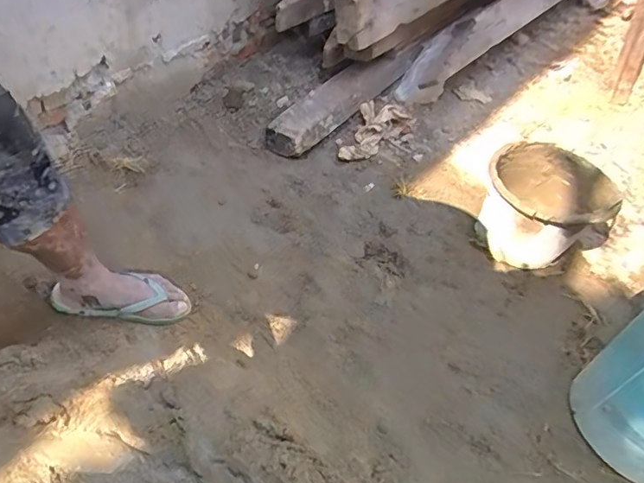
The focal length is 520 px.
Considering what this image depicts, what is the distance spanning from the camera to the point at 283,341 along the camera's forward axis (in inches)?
43.99

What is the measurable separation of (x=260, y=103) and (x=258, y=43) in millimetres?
352

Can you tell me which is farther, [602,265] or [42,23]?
[602,265]

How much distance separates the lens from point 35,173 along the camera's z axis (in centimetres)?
70.5

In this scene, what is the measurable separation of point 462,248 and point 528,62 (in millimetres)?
1355

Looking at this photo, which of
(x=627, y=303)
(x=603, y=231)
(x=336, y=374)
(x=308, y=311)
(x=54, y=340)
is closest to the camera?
(x=54, y=340)

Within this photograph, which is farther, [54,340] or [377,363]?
[377,363]

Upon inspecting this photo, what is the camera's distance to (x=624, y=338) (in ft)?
3.34

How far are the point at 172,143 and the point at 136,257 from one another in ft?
1.40

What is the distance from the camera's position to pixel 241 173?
148.2 cm

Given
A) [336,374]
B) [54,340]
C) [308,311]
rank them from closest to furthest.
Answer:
[54,340]
[336,374]
[308,311]

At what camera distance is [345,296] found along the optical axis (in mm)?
1196

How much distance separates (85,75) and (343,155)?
2.464 feet

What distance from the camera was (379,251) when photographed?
1335mm

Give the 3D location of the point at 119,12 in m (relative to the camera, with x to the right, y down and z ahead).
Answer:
(-0.516, -0.584, 1.278)

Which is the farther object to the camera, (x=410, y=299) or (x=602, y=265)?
(x=602, y=265)

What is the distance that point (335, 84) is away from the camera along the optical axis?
5.712 feet

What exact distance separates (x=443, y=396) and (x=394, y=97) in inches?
45.70

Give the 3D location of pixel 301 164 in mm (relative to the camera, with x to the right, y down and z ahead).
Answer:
(-63, -226, 1519)

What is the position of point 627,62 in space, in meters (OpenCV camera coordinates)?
(1.213, -0.716, 2.193)

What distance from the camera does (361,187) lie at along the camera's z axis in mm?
1508

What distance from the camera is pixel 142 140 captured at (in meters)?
1.45

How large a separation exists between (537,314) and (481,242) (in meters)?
0.23
